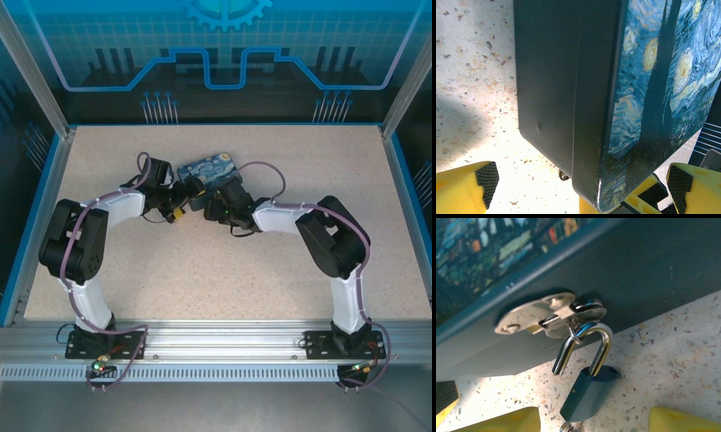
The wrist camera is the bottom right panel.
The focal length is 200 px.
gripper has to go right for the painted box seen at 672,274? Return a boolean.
true
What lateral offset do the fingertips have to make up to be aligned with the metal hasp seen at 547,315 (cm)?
Maybe 1.3 centimetres to the left.
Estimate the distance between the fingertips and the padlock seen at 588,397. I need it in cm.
The fingertips are 1.4 centimetres from the padlock seen at 588,397.
